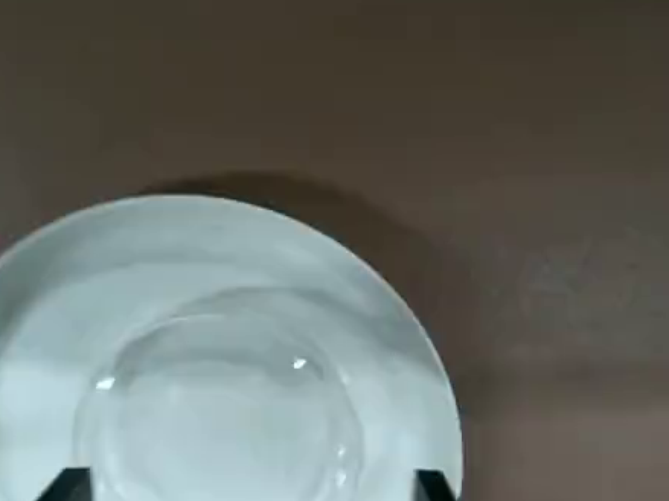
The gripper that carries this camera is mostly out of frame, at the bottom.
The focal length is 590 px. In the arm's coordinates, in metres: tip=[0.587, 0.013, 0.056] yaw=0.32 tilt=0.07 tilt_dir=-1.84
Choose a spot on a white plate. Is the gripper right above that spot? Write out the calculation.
White plate: at (22, 344)
Spot straight below the gripper: (272, 406)
Offset right in the image ≈ -0.087 m
Offset up in the image ≈ 0.023 m
Image right, in the arm's axes = (cos(yaw), sin(yaw)) = (cos(0.32), sin(0.32)) = (0.949, 0.315)
Image up, in the arm's axes = (-sin(yaw), cos(yaw)) = (-0.315, 0.949)
Move = offset right × image right + offset up × image up = -0.087 × (0.949, 0.315) + 0.023 × (-0.315, 0.949) = (-0.090, -0.006) m
Target = tip + move = (0.587, 0.013) + (-0.090, -0.006) = (0.497, 0.007) m
Distance to move = √((-0.090)² + (-0.006)²) = 0.090 m
Lined up (within 0.02 m)? 0.090 ≥ 0.02, so no
